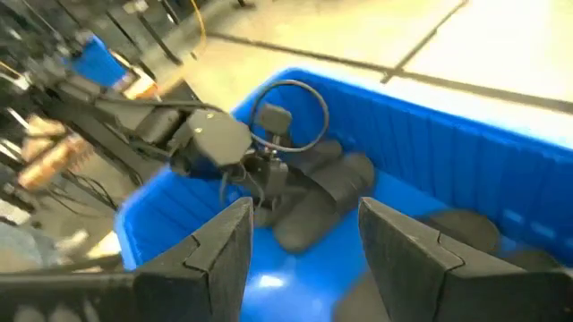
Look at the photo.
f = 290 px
Q: Which would the camera see as farther away: pixel <167, 43> or pixel <311, 260>?
A: pixel <167, 43>
Q: Give me the range from the camera to pixel <224, 66>. Give it in m. Leave out the unit.
A: 3.44
Q: closest to cam between pixel <102, 216> and pixel <310, 244>?
A: pixel <310, 244>
Q: Give me the depth of pixel <543, 31>. Give it in m. Leave out the unit.
A: 1.75
Q: In this picture, how far from the camera is pixel <488, 72> in m? Leave out the unit.
A: 1.72
Q: What's the distance between pixel <167, 43> and pixel <224, 66> in m? Leave out the unit.
A: 1.92
